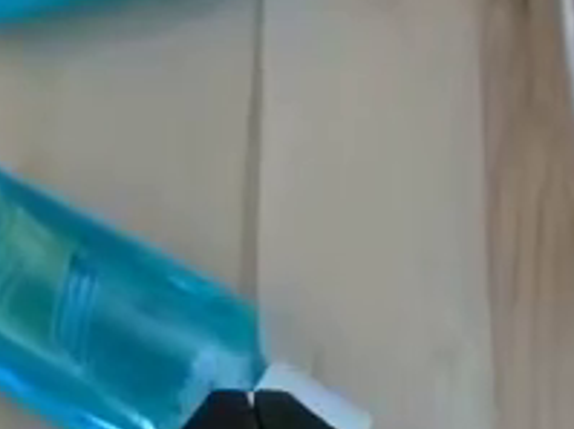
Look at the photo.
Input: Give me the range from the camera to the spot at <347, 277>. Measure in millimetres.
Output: 182
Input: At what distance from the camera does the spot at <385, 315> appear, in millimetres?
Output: 180
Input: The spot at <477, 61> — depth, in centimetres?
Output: 19.8
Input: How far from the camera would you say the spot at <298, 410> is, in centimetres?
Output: 10.0
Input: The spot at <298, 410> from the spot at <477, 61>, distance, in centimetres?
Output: 11.7
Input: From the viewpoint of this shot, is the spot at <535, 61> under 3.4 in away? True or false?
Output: false
